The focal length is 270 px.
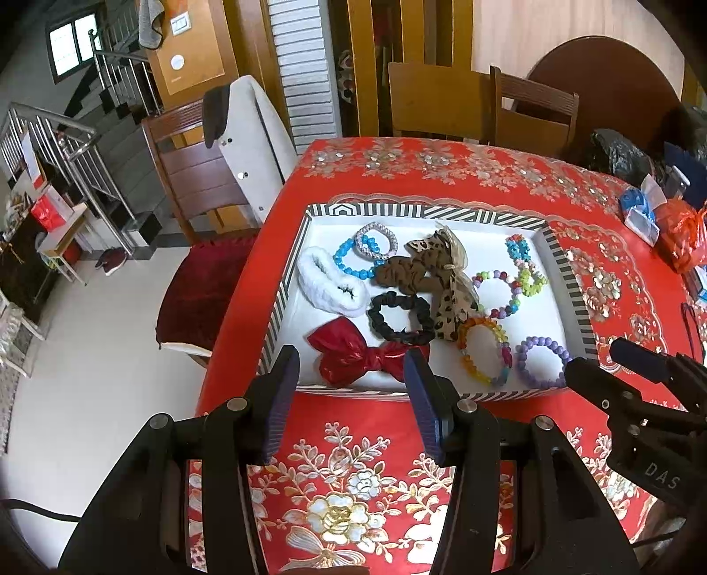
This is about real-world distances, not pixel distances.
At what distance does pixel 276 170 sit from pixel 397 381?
0.751m

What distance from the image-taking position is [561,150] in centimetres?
71.2

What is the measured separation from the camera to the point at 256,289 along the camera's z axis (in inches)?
12.40

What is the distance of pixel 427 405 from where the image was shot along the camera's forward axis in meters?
0.082

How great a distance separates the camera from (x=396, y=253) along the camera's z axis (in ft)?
1.046

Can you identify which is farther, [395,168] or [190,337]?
[190,337]

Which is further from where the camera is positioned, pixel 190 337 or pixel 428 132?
pixel 428 132

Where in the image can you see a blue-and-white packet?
(639, 212)

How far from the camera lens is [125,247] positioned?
1.524m

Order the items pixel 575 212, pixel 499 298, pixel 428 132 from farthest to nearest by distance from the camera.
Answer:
pixel 428 132, pixel 575 212, pixel 499 298

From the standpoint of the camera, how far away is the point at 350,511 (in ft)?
0.556

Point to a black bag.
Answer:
(619, 153)

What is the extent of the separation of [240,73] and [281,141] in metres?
0.375

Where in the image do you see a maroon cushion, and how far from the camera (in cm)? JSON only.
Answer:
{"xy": [199, 292], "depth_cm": 72.7}

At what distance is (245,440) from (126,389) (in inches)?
59.74

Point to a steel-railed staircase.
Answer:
[80, 133]

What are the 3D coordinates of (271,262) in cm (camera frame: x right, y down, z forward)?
(-10.1, -3.4, 33.9)

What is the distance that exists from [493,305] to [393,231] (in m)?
0.157

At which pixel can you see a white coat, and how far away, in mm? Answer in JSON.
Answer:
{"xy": [256, 133], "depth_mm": 663}

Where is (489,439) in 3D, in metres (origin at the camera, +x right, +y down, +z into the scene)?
(0.039, 0.042, 0.060)

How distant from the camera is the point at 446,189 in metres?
0.403

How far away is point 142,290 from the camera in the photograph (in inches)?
53.67

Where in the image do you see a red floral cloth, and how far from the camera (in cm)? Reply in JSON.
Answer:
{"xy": [442, 186], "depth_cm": 41.1}
